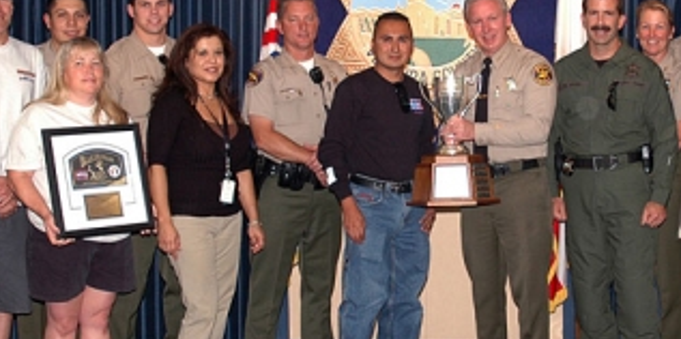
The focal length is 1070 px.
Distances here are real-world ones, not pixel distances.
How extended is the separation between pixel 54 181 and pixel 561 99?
85.1 inches

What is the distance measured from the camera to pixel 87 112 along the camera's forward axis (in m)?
4.26

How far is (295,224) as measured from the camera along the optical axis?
4996mm

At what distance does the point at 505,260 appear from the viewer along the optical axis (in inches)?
185

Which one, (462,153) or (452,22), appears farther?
(452,22)

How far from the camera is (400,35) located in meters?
4.44

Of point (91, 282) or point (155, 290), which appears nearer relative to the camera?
point (91, 282)

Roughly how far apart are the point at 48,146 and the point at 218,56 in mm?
742

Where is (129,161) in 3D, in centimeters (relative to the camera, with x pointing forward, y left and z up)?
(425, 81, 3)

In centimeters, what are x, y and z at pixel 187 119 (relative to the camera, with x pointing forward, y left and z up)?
(430, 60, 20)

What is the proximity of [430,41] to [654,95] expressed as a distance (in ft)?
5.26

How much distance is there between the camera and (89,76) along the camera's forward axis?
4.21m

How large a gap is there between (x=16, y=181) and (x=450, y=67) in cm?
257

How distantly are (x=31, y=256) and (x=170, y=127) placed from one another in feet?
2.42

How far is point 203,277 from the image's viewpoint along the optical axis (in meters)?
4.37

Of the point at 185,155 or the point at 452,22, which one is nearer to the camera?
the point at 185,155

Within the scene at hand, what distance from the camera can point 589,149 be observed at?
462cm

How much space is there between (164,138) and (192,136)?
0.11m

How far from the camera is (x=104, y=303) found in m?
4.36

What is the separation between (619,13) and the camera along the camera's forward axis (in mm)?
4602

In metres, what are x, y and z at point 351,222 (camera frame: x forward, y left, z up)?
(4.44, -0.05, -0.22)
